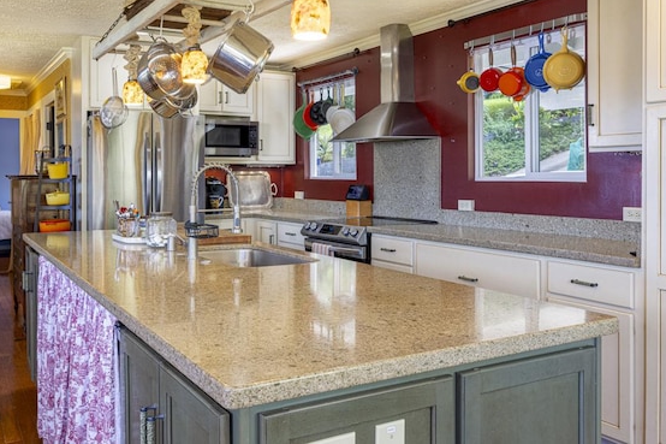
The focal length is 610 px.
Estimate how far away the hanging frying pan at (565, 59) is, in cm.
330.3
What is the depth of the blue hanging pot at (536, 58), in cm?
348.0
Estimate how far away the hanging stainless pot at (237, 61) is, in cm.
230.3
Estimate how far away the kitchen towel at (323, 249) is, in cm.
425.0
